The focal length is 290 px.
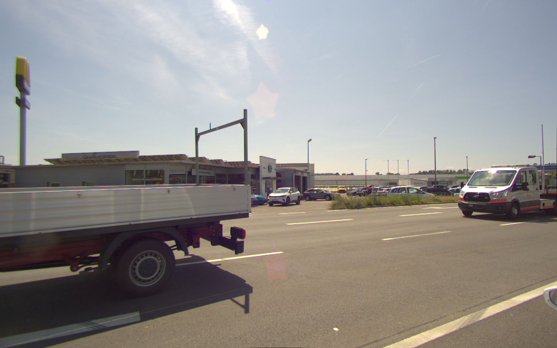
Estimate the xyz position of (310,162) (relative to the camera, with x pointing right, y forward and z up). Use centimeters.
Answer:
(738, 7123, 316)

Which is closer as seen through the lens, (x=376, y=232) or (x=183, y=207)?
(x=183, y=207)

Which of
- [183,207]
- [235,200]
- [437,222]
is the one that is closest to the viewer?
[183,207]

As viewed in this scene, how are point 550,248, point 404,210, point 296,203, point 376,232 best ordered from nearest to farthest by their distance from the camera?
point 550,248 < point 376,232 < point 404,210 < point 296,203

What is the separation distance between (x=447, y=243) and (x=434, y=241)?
0.33 meters

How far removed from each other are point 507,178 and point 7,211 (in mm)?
16568

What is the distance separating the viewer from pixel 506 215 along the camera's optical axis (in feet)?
40.6

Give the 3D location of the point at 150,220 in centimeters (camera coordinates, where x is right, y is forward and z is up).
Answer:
(-163, 356, -53)

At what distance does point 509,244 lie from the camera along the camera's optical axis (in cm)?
661

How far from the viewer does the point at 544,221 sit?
10.4 meters

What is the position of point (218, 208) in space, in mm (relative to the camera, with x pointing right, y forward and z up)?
(-898, 4123, -444)

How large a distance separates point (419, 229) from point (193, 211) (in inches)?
291

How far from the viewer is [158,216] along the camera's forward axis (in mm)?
3643

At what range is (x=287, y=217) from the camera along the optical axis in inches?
460

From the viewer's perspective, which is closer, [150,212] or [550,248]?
[150,212]

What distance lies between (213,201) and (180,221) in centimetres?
53

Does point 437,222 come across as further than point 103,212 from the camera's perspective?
Yes

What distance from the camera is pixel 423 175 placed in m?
77.6

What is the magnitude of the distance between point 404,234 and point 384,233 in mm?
526

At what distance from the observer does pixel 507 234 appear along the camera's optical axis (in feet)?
26.0

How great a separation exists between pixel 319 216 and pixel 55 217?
9886 millimetres

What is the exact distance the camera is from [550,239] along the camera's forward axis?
729cm

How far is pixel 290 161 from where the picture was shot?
73.0 metres
